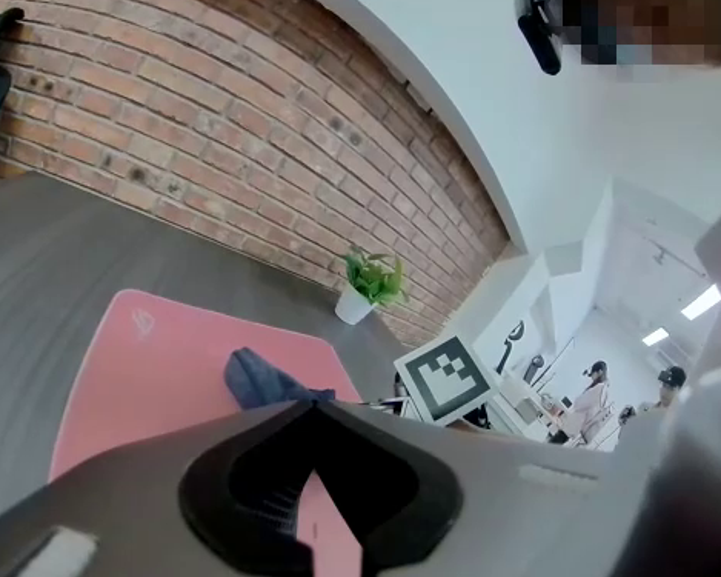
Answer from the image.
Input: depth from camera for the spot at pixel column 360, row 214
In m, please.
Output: 0.73
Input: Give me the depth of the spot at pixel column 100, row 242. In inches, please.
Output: 10
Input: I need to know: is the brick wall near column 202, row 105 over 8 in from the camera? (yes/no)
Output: Yes.
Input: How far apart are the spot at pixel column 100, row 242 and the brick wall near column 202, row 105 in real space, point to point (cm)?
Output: 38
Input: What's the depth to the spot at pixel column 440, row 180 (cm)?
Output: 81
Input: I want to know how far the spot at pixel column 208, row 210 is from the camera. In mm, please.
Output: 494
